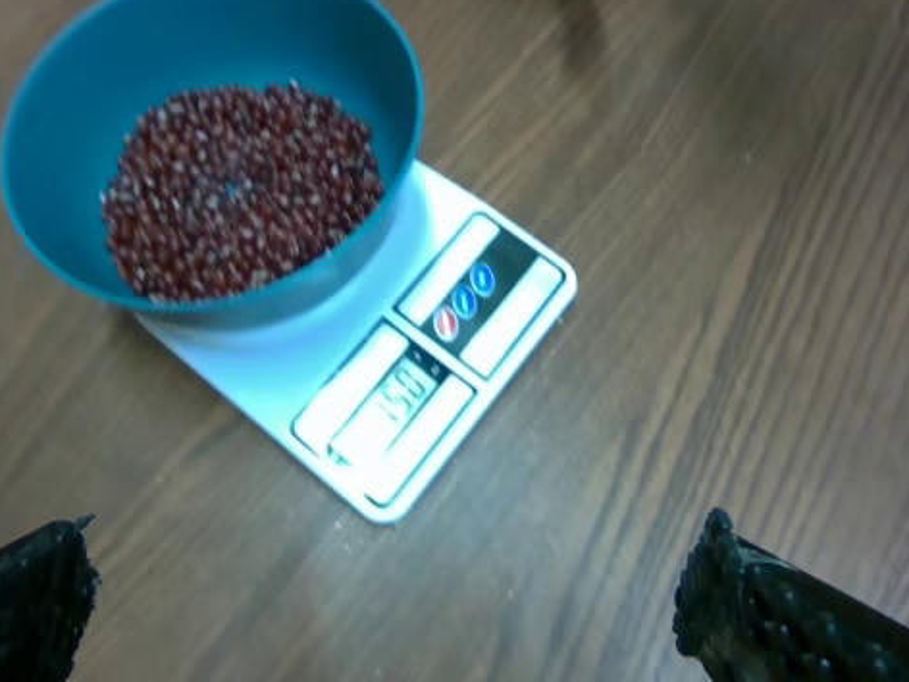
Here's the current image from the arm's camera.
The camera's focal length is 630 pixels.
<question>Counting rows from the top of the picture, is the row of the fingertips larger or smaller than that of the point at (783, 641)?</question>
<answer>smaller</answer>
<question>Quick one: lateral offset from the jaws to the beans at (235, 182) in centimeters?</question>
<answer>left: 7.5 cm</answer>
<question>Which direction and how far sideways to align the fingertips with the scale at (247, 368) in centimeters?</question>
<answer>left: 6.8 cm</answer>
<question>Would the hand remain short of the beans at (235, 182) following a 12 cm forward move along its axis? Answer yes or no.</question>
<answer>yes</answer>
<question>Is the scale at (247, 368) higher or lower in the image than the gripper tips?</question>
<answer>higher</answer>
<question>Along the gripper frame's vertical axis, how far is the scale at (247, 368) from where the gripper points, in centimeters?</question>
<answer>down: 6.7 cm</answer>
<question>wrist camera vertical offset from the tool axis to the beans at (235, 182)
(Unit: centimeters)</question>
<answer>up: 0.9 cm</answer>
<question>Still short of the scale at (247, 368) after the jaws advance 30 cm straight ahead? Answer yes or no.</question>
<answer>no</answer>
